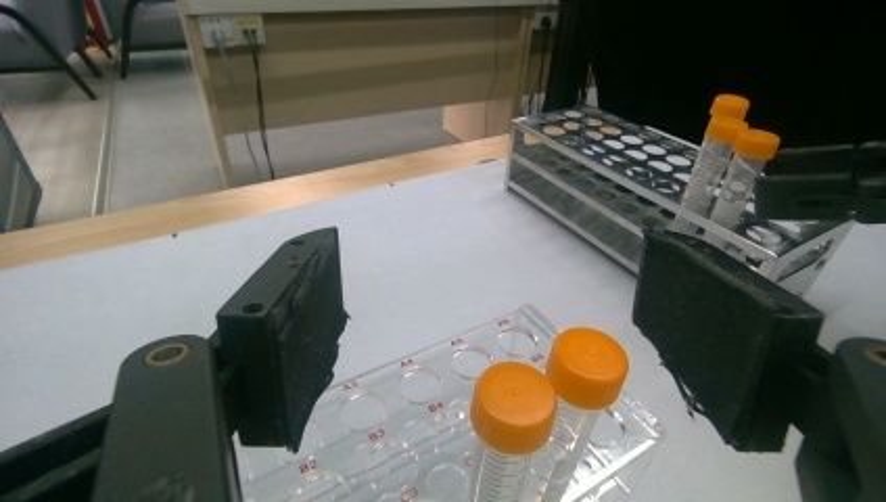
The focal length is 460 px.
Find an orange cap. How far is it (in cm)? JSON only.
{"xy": [515, 398], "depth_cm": 11.1}
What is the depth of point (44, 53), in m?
2.633
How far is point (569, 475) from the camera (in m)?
0.148
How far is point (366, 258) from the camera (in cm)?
35.9
